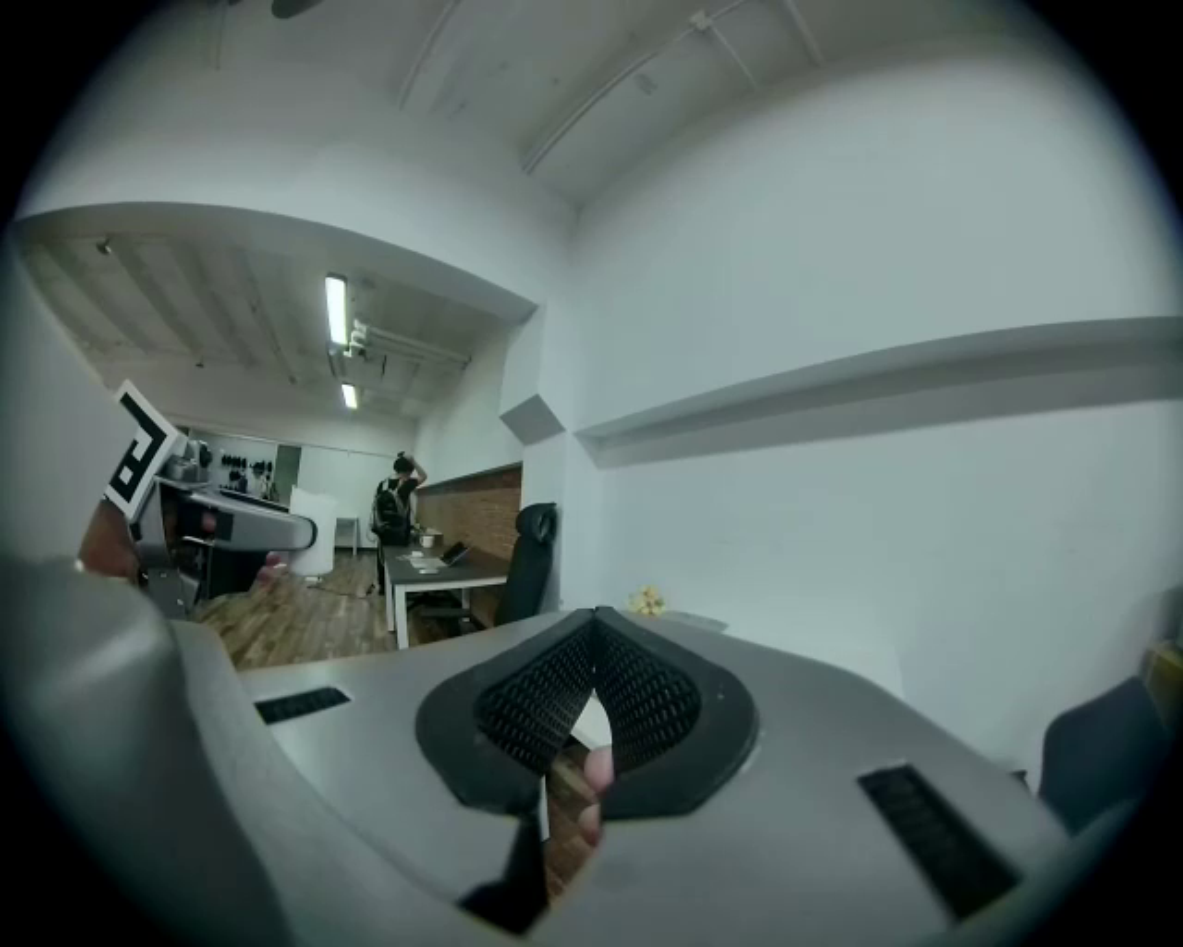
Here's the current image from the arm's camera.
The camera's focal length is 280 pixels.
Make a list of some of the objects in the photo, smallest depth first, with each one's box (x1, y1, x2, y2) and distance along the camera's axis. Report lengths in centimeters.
- yellow flower: [628, 584, 665, 616], 84.3 cm
- black office chair: [420, 503, 558, 625], 103.5 cm
- black backpack: [372, 481, 410, 546], 229.4 cm

